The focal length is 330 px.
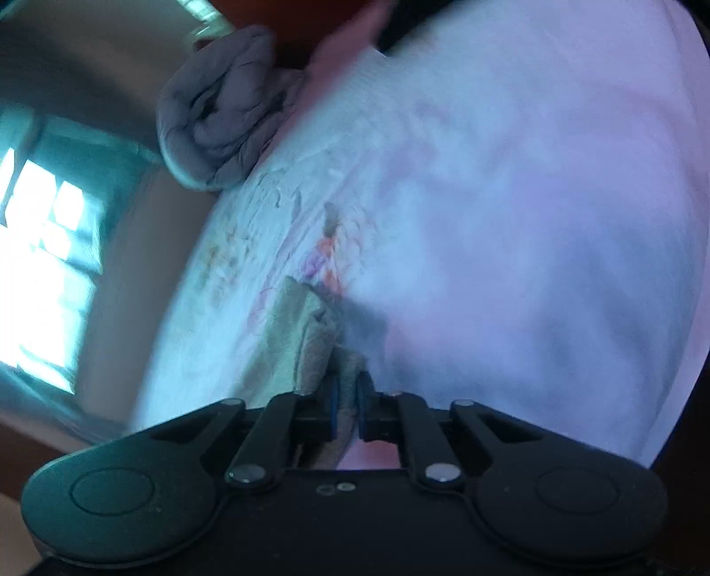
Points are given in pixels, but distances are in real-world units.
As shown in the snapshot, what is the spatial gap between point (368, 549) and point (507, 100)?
0.221 meters

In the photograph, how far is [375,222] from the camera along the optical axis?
221 millimetres

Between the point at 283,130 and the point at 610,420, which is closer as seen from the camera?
the point at 610,420

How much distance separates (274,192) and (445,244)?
0.403 metres

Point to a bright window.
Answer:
(45,275)

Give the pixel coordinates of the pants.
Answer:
(301, 341)

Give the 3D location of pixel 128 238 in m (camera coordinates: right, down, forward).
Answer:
(-1.223, -0.353, 1.504)

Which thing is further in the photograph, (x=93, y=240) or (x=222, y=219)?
(x=93, y=240)

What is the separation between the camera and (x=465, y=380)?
0.127m

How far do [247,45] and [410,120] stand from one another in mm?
747

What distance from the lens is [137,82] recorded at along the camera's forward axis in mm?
1266

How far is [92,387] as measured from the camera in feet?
4.945

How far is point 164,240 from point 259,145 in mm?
1118

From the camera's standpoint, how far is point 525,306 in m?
0.116

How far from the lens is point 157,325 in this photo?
1.654m

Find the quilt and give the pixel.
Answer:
[221,110]

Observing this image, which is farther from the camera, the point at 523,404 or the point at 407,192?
the point at 407,192

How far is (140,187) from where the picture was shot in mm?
1484

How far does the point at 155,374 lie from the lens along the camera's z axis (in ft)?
3.273

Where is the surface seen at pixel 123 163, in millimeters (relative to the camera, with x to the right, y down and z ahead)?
(-1341, -821, 1496)
